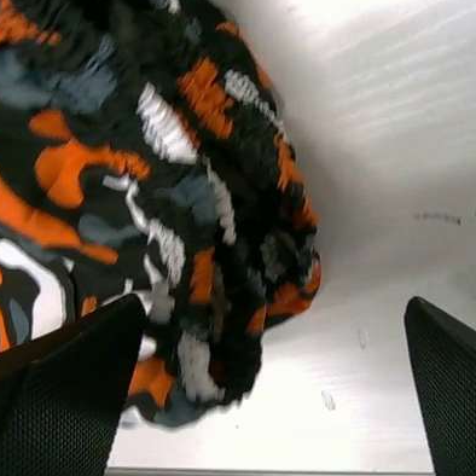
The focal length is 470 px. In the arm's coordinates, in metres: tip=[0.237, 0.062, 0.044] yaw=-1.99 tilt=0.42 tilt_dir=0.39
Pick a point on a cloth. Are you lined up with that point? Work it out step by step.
Cloth: pixel (154, 155)
Going straight down, the gripper lands at: (272, 305)
Gap right in the image: about -0.031 m
Gap up in the image: about 0.048 m
Image right, in the arm's axes = (cos(yaw), sin(yaw)) = (cos(-1.99), sin(-1.99)) = (-0.407, -0.913)
Image up, in the arm's axes = (-sin(yaw), cos(yaw)) = (0.913, -0.407)
Move = gap right * image right + gap up * image up = -0.031 * (-0.407, -0.913) + 0.048 * (0.913, -0.407) = (0.056, 0.009) m
Target = tip + move = (0.237, 0.062) + (0.056, 0.009) = (0.293, 0.071) m
Length of the move = sqrt(0.056^2 + 0.009^2) = 0.057 m
Lined up (within 0.02 m)? 0.057 >= 0.02, so no
